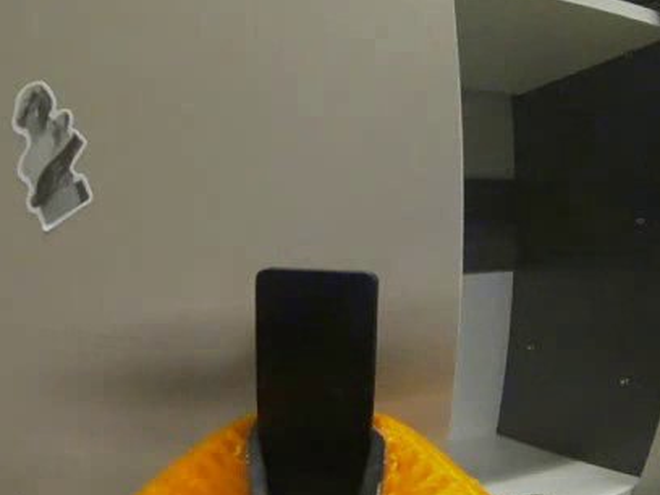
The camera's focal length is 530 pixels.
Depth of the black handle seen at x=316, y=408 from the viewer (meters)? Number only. 0.125
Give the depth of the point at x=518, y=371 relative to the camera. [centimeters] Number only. 54.5
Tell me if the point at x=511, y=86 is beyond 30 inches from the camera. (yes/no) No.
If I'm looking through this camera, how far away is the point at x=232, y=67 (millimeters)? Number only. 191
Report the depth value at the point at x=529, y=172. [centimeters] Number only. 51.1
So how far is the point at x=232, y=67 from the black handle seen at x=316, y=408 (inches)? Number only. 5.8
